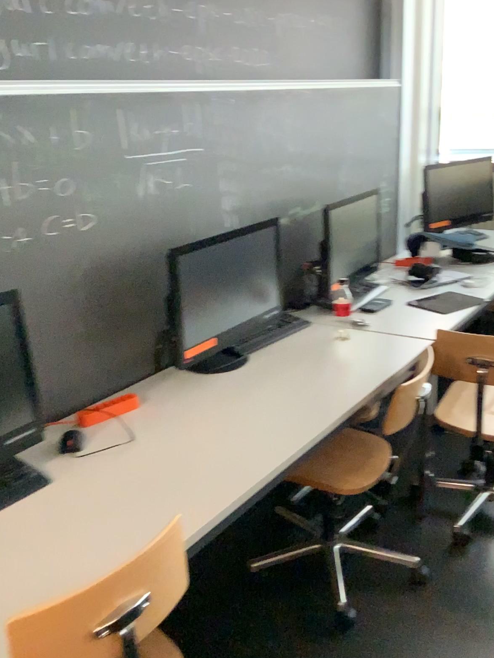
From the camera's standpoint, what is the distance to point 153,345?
231cm

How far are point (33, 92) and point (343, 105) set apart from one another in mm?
1755

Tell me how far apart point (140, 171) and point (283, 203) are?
843mm

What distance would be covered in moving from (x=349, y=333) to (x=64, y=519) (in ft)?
4.76

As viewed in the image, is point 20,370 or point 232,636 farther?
point 232,636

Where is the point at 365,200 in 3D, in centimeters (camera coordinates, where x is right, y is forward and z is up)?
(53, 300, 57)

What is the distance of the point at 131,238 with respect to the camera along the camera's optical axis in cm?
214

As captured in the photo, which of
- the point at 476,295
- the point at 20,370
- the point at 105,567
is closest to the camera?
the point at 105,567

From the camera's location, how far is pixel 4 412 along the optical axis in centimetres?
158

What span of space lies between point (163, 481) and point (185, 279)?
0.70 m

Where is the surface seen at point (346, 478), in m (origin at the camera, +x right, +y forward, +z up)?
(0.32, 2.17, -0.48)

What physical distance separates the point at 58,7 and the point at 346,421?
1.63m

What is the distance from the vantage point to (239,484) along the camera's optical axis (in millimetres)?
1584

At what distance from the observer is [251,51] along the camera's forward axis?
2699mm

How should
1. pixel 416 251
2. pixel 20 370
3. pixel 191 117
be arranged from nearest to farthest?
1. pixel 20 370
2. pixel 191 117
3. pixel 416 251

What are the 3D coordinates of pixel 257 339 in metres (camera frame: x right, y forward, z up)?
(0.04, 2.53, -0.04)

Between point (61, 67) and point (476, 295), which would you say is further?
point (476, 295)

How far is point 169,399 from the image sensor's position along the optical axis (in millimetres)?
2094

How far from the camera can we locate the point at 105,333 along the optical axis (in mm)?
2121

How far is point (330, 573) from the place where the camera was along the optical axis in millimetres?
2354

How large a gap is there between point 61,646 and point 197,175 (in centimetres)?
166

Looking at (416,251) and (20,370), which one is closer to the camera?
(20,370)

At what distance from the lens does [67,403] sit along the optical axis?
201cm
